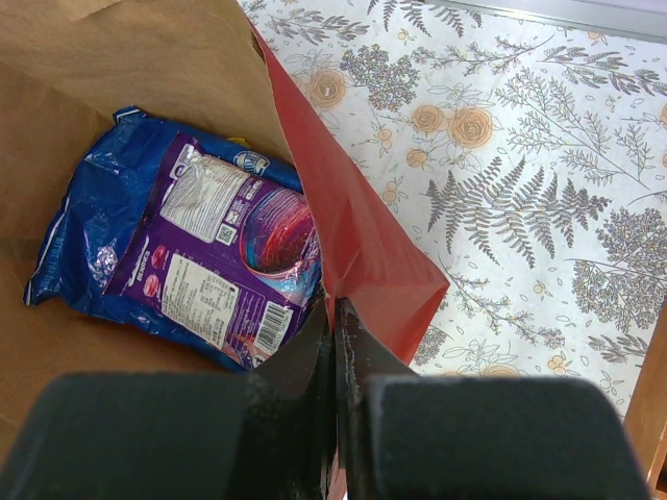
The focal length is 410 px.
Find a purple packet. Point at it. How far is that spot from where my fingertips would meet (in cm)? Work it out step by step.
Where the fingertips would meet: at (335, 305), depth ≈ 14.9 cm
Purple packet: at (221, 257), depth ≈ 27.5 cm
Ahead = object depth − fingertip depth = 27.5 − 14.9 = 12.6 cm
Right of the fingertips ≈ -7.7 cm
Down from the fingertips ≈ -1.7 cm
Distance = √(ahead² + right² + down²) = √(12.6² + (-7.7)² + (-1.7)²) = 14.9 cm
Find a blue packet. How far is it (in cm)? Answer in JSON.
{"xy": [91, 229], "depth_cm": 30.9}
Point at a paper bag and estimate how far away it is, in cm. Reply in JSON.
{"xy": [79, 59], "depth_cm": 24.6}
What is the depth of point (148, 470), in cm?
3.0
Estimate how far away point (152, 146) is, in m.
0.312
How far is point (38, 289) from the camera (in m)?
0.288
